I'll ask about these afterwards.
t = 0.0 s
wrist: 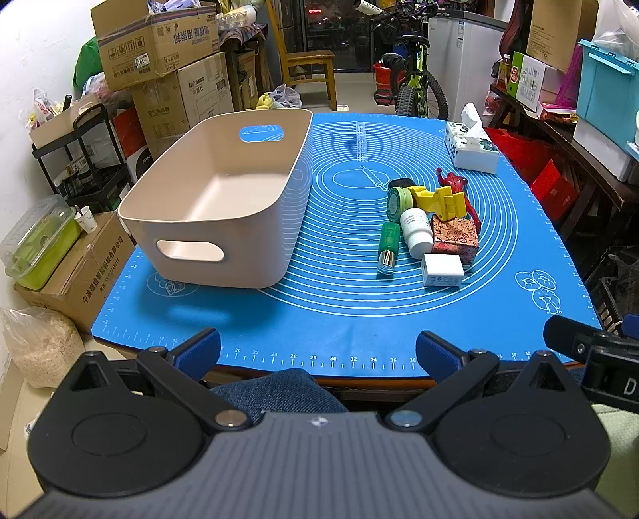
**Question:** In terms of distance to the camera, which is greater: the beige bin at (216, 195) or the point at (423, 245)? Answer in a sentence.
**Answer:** Given the beige bin at (216, 195) and the point at (423, 245), the farther one from the lens is the beige bin at (216, 195).

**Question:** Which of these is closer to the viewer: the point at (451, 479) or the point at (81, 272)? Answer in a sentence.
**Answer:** Between the point at (451, 479) and the point at (81, 272), the one more in the foreground is the point at (451, 479).

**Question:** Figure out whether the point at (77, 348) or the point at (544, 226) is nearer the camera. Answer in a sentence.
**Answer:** Between the point at (544, 226) and the point at (77, 348), the lens is nearest to the point at (544, 226).

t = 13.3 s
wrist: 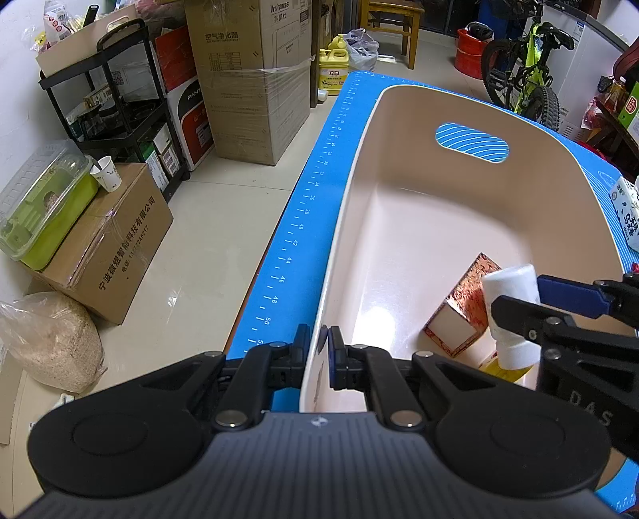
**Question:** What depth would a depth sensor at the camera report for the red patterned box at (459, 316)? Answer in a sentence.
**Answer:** The range from the camera to the red patterned box at (459, 316) is 18.5 centimetres.

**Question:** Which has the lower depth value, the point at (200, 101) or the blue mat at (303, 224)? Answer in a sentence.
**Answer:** Between the blue mat at (303, 224) and the point at (200, 101), the nearer to the camera turns out to be the blue mat at (303, 224).

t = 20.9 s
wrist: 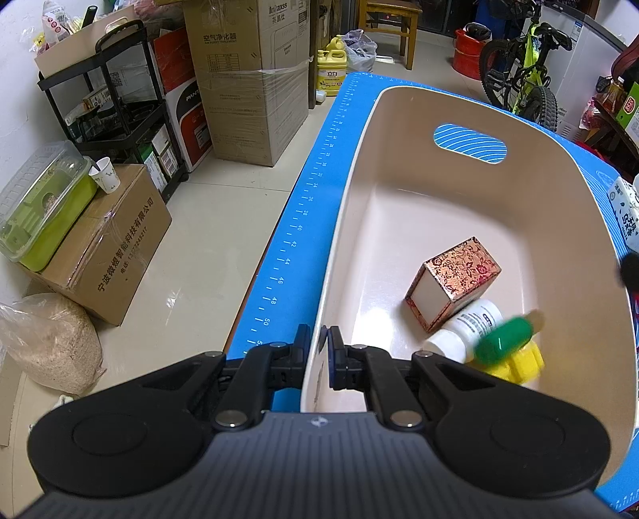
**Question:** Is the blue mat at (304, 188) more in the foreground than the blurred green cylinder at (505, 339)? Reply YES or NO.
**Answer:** NO

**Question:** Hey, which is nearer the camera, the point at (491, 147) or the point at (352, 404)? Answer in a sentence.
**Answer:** Out of the point at (491, 147) and the point at (352, 404), closest to the camera is the point at (352, 404).

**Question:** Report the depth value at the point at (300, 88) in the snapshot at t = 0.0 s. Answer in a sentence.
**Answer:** The camera sees the point at (300, 88) in the snapshot at t = 0.0 s at a depth of 243.2 centimetres.

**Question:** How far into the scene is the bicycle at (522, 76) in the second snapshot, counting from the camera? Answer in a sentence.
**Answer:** The bicycle at (522, 76) in the second snapshot sits 71.1 centimetres from the camera.

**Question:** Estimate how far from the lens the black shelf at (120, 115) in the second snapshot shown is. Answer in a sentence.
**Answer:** The estimated depth of the black shelf at (120, 115) in the second snapshot shown from the camera is 59.0 centimetres.

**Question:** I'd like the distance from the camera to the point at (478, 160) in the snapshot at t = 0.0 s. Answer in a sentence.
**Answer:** The image puts the point at (478, 160) in the snapshot at t = 0.0 s at a depth of 51.4 centimetres.

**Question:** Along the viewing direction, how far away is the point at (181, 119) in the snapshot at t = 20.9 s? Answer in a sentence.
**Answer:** The point at (181, 119) in the snapshot at t = 20.9 s sits 83.1 centimetres from the camera.

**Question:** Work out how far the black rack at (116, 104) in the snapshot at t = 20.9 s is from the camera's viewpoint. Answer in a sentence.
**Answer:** Relative to the camera, the black rack at (116, 104) in the snapshot at t = 20.9 s sits at a depth of 54.2 centimetres.

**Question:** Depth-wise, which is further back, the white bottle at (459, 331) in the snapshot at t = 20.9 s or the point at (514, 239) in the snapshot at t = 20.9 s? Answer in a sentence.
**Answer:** Between the white bottle at (459, 331) in the snapshot at t = 20.9 s and the point at (514, 239) in the snapshot at t = 20.9 s, the one lying at greater depth is the point at (514, 239) in the snapshot at t = 20.9 s.

